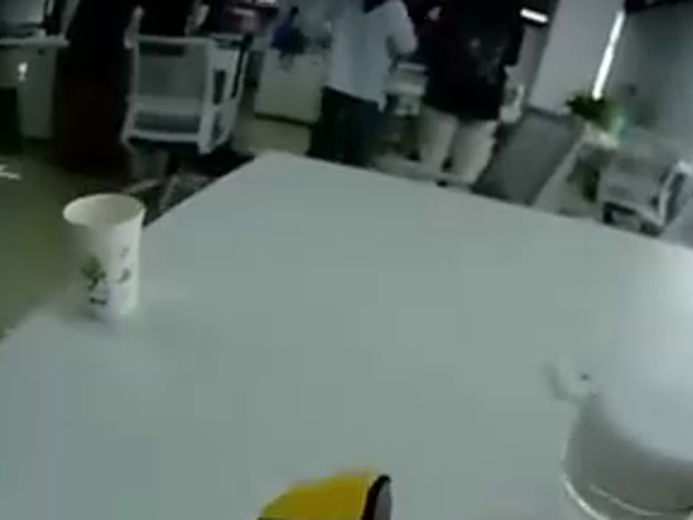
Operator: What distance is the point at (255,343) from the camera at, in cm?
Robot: 39.5
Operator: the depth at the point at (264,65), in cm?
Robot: 490.6
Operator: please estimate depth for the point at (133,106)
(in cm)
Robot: 235.3
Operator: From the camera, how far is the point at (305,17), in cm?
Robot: 472.4
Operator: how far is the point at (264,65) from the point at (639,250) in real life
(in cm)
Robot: 475.5
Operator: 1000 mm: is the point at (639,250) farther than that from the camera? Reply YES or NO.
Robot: NO
